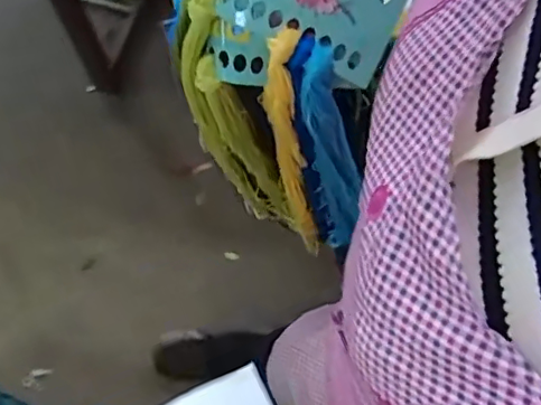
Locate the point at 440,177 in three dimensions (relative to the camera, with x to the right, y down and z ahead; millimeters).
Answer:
(66, -10, 247)

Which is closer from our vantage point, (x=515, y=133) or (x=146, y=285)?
(x=515, y=133)

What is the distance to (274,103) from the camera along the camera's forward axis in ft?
1.581

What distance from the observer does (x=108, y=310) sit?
1386 millimetres

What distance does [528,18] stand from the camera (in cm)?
26.4

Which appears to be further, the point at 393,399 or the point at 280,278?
the point at 280,278

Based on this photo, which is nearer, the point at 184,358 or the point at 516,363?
the point at 516,363

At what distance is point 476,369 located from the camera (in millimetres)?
232

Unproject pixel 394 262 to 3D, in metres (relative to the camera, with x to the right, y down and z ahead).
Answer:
(0.053, 0.026, 0.271)

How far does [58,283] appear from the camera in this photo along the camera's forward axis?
4.552 ft

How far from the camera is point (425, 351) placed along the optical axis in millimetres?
255

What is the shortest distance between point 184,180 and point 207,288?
246mm

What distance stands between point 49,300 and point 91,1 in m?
0.693

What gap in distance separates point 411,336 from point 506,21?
0.142 metres

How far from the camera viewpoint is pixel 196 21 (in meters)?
0.452

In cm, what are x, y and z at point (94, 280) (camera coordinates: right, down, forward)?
(-37.9, 16.8, 139.9)

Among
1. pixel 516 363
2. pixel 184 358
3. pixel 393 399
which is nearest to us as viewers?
pixel 516 363

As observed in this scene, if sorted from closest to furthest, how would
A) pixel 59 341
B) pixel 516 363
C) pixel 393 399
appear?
pixel 516 363
pixel 393 399
pixel 59 341

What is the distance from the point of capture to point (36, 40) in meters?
1.636

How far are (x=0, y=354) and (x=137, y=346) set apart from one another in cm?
27.2

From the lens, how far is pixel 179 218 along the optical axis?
143.4 centimetres

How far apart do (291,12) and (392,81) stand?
140mm

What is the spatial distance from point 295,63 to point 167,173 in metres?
1.013
